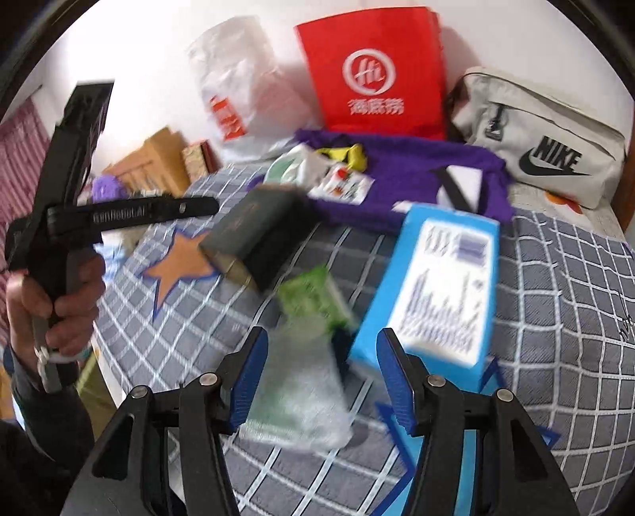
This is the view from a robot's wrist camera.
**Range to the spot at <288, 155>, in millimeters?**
The camera is 327 millimeters from the spot at <288, 155>.

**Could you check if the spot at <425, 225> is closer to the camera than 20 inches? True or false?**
True

